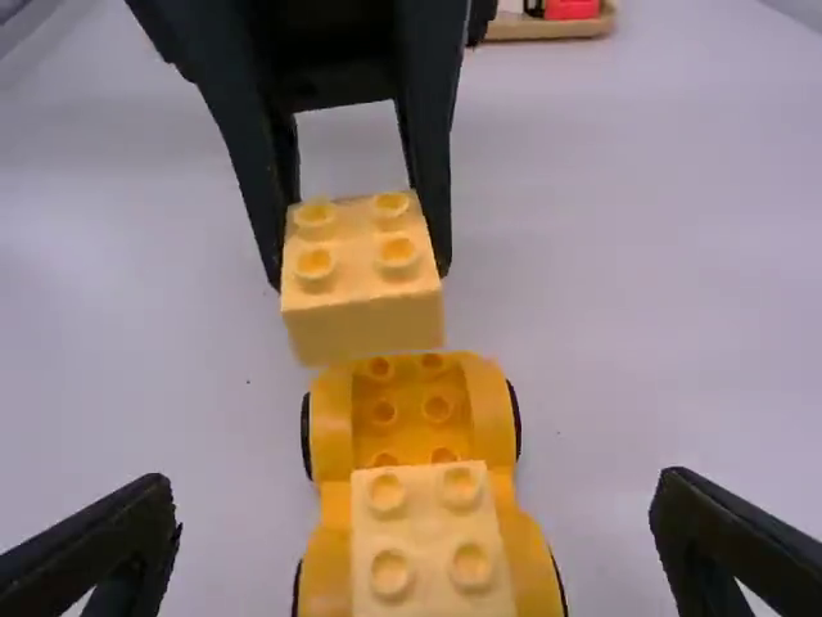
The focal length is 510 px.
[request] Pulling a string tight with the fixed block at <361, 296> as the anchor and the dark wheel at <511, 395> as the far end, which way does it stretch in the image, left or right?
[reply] right
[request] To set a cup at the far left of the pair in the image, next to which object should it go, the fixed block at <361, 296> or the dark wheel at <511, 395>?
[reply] the fixed block
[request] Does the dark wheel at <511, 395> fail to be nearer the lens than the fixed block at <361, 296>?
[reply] yes
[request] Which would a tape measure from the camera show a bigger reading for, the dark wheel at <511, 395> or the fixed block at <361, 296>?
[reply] the dark wheel
